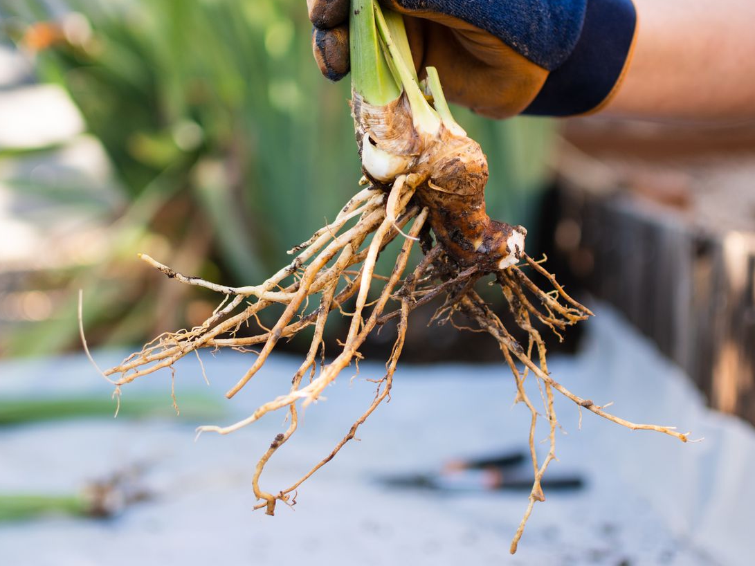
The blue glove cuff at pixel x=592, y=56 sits 49.9 cm from the camera.
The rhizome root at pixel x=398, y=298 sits 48.3 cm from the camera.
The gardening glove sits 46.2 cm from the camera.
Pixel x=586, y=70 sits 50.3 cm from the camera.
